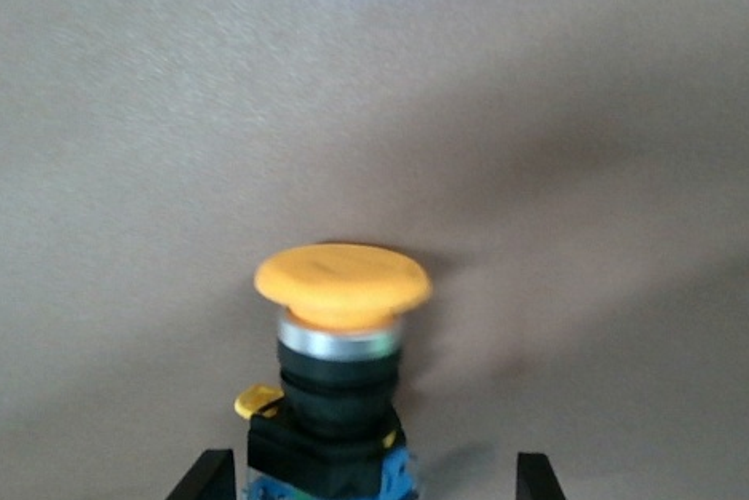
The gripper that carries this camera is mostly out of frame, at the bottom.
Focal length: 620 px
How far across, left or right, is the yellow button located at (342, 288) from the jaws? Reply in plain English. Something like 0.8 cm left.
Estimate depth: the yellow button located at (342, 288). Reply in plain English. Somewhere near 14.1 cm.
